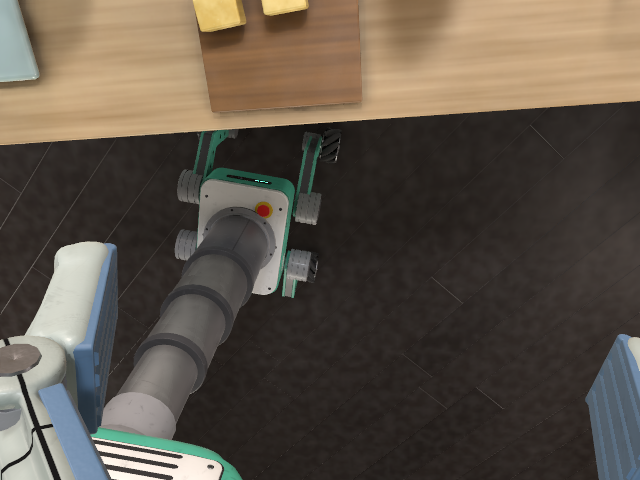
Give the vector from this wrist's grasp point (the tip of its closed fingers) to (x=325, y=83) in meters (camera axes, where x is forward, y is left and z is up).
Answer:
(0.477, 0.004, 0.221)

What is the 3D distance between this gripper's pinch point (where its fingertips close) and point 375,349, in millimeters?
1811

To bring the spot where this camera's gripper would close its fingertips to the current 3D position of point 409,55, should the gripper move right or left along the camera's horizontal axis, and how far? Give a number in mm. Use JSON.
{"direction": "right", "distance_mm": 102}

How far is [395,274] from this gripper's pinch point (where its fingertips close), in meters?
1.636

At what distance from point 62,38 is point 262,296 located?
51.03 inches

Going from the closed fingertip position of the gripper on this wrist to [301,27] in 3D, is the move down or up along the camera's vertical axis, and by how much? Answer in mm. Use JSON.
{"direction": "up", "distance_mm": 282}

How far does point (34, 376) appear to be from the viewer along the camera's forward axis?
0.245 feet

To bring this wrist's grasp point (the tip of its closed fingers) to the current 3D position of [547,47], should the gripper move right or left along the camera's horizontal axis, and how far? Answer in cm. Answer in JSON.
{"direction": "right", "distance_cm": 26.8}

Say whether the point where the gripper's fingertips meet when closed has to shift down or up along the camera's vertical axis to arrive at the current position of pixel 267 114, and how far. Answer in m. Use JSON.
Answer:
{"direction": "up", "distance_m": 0.191}

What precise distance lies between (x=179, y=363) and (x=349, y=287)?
1.075m

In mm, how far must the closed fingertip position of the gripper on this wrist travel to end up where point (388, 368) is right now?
1871

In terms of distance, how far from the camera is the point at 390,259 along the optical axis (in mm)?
1712

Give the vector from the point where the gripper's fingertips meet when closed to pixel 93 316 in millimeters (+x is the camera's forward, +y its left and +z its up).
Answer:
(-33, 55, 7)

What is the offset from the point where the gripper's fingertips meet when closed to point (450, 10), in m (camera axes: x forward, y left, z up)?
(0.445, -0.147, 0.299)

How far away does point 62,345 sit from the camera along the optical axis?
0.084 metres

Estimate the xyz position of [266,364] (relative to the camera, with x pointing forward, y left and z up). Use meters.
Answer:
(1.942, 0.220, -0.512)

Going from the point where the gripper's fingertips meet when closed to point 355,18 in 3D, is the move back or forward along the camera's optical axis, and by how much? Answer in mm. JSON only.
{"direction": "forward", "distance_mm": 444}

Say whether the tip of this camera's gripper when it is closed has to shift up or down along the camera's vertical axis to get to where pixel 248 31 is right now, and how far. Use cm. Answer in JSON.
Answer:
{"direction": "up", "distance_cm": 27.9}

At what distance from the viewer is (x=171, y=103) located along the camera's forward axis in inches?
25.06

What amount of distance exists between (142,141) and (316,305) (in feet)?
2.806
